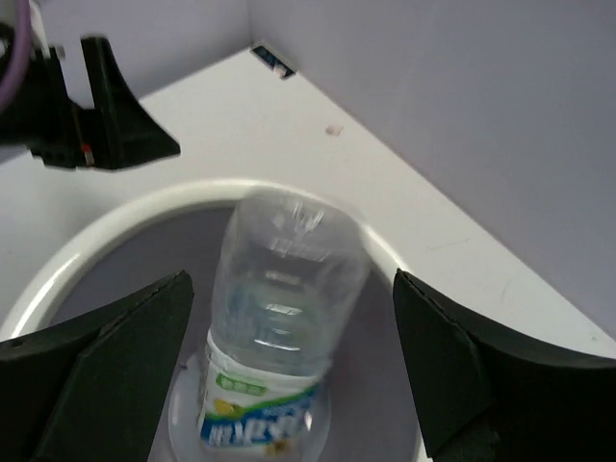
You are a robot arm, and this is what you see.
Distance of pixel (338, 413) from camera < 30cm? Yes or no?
No
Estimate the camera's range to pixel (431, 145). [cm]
58.4cm
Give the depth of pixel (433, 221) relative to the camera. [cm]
59.3cm
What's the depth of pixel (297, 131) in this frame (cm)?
65.8cm
